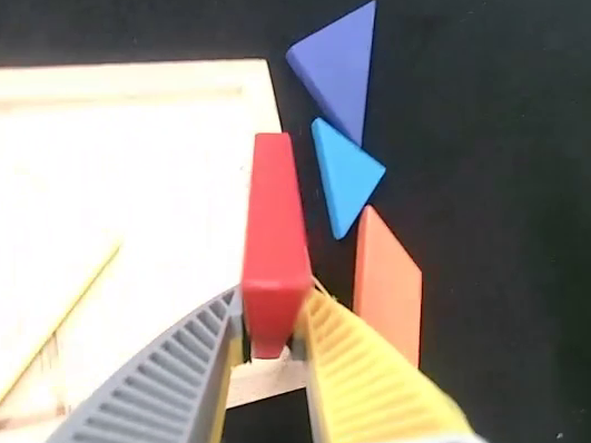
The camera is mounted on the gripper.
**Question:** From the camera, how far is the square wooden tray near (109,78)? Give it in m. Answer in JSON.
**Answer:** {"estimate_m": 0.177}

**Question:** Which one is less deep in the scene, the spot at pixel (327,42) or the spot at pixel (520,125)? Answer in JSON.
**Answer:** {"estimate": "spot at pixel (327,42)"}

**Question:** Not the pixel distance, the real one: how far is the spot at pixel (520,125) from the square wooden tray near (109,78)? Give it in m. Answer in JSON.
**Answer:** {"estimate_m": 0.185}

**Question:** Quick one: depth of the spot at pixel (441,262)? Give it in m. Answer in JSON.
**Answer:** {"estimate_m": 0.215}

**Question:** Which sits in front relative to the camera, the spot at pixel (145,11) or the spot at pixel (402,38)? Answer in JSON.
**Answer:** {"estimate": "spot at pixel (145,11)"}

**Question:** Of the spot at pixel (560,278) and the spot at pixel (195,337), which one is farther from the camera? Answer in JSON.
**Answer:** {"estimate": "spot at pixel (560,278)"}

